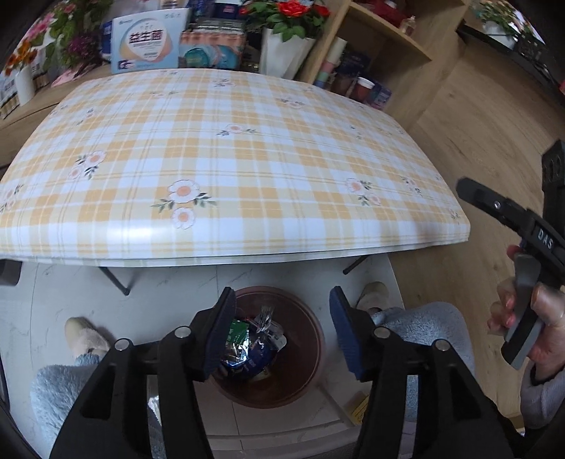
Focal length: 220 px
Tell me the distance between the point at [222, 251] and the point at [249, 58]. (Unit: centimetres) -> About 86.8 centimetres.
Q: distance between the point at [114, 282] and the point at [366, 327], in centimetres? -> About 64.6 centimetres.
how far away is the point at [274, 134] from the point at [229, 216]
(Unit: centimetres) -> About 20.4 centimetres.
